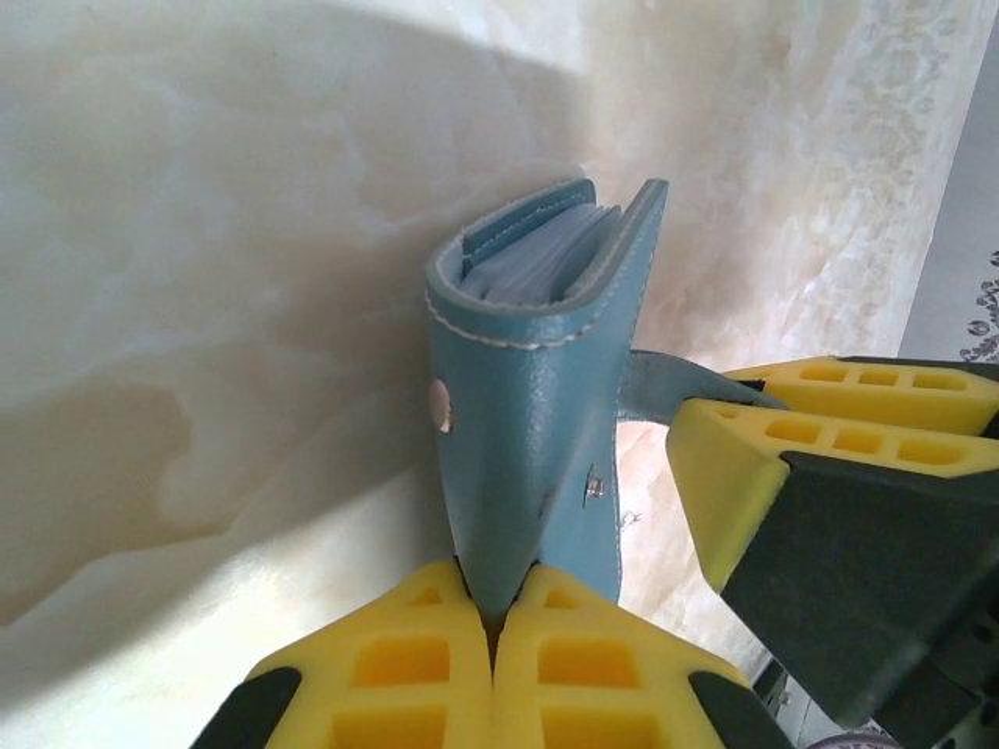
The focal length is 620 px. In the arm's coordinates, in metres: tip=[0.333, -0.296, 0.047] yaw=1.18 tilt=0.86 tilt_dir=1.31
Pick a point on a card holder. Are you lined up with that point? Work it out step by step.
Card holder: at (529, 344)
Going straight down, the gripper lands at: (368, 527)
Gap right in the image ≈ -0.008 m (measured parallel to the ground, though from here the point appears right of the landing spot)
Gap up in the image ≈ 0.046 m
Image right, in the arm's axes = (cos(yaw), sin(yaw)) = (cos(1.18), sin(1.18)) = (0.381, 0.925)
Image up, in the arm's axes = (-sin(yaw), cos(yaw)) = (-0.925, 0.381)
Move = gap right × image right + gap up × image up = -0.008 × (0.381, 0.925) + 0.046 × (-0.925, 0.381) = (-0.046, 0.010) m
Goal = tip + move = (0.333, -0.296) + (-0.046, 0.010) = (0.287, -0.286) m
Length of the move = √((-0.046)² + 0.010²) = 0.047 m
Lined up (within 0.02 m)? 0.047 ≥ 0.02, so no
